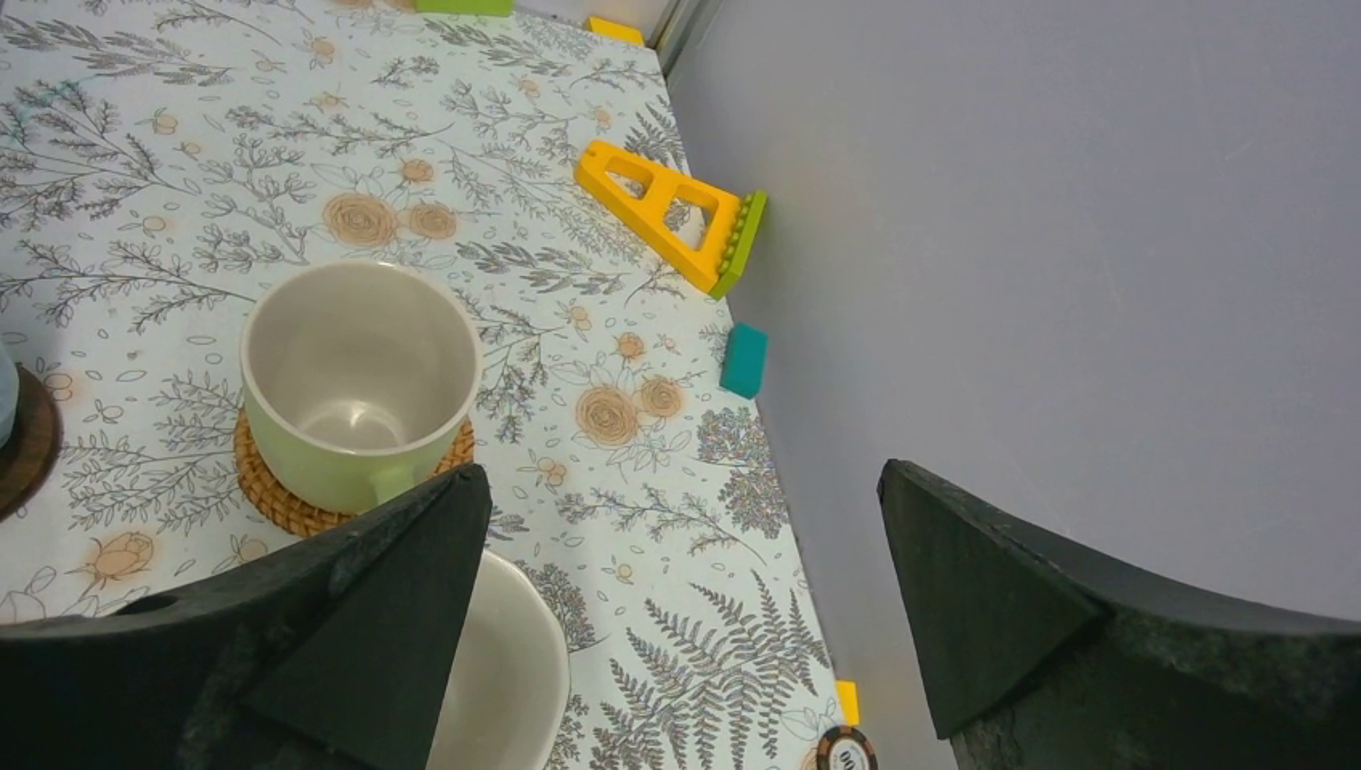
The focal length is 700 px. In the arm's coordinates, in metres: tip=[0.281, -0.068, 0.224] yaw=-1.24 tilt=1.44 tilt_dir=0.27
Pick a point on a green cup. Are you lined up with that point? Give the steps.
Green cup: pixel (361, 377)
Spot straight below the gripper: (549, 593)
Offset right in the image ≈ -0.077 m
Offset up in the image ≈ 0.107 m
Image right, in the arm's axes = (cos(yaw), sin(yaw)) = (cos(-1.24), sin(-1.24)) = (0.325, -0.946)
Image up, in the arm's axes = (-sin(yaw), cos(yaw)) = (0.946, 0.325)
Move = offset right · image right + offset up · image up = -0.077 · (0.325, -0.946) + 0.107 · (0.946, 0.325) = (0.076, 0.108) m
Goal = tip + move = (0.281, -0.068) + (0.076, 0.108) = (0.357, 0.040) m
Length of the move = √(0.076² + 0.108²) = 0.132 m
Lined up (within 0.02 m)? 0.132 ≥ 0.02, so no
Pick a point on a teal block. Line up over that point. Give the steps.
Teal block: pixel (742, 358)
Spot straight below the gripper: (549, 593)
Offset right in the image ≈ 0.146 m
Offset up in the image ≈ 0.206 m
Image right, in the arm's axes = (cos(yaw), sin(yaw)) = (cos(-1.24), sin(-1.24)) = (0.325, -0.946)
Image up, in the arm's axes = (-sin(yaw), cos(yaw)) = (0.946, 0.325)
Move = offset right · image right + offset up · image up = 0.146 · (0.325, -0.946) + 0.206 · (0.946, 0.325) = (0.242, -0.071) m
Goal = tip + move = (0.281, -0.068) + (0.242, -0.071) = (0.523, -0.139) m
Length of the move = √(0.242² + (-0.071)²) = 0.252 m
Lined up already (within 0.02 m)? 0.252 ≥ 0.02, so no
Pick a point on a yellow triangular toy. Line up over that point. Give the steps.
Yellow triangular toy: pixel (666, 209)
Spot straight below the gripper: (549, 593)
Offset right in the image ≈ 0.085 m
Offset up in the image ≈ 0.315 m
Image right, in the arm's axes = (cos(yaw), sin(yaw)) = (cos(-1.24), sin(-1.24)) = (0.325, -0.946)
Image up, in the arm's axes = (-sin(yaw), cos(yaw)) = (0.946, 0.325)
Move = offset right · image right + offset up · image up = 0.085 · (0.325, -0.946) + 0.315 · (0.946, 0.325) = (0.326, 0.022) m
Goal = tip + move = (0.281, -0.068) + (0.326, 0.022) = (0.607, -0.046) m
Length of the move = √(0.326² + 0.022²) = 0.327 m
Lined up already (within 0.02 m)? 0.327 ≥ 0.02, so no
